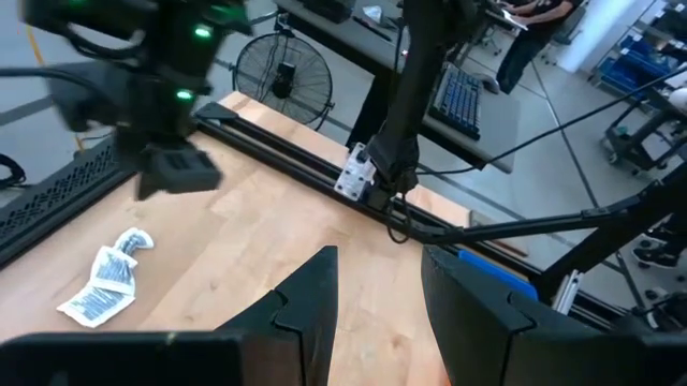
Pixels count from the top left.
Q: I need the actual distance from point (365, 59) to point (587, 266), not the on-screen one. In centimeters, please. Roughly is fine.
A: roughly 68 centimeters
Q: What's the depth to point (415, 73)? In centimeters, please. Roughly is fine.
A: roughly 46 centimeters
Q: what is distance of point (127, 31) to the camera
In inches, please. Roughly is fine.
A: roughly 10 inches
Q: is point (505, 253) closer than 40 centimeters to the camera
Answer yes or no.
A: no
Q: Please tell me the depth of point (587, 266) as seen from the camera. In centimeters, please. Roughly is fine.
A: roughly 59 centimeters
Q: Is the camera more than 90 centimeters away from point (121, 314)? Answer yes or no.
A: no
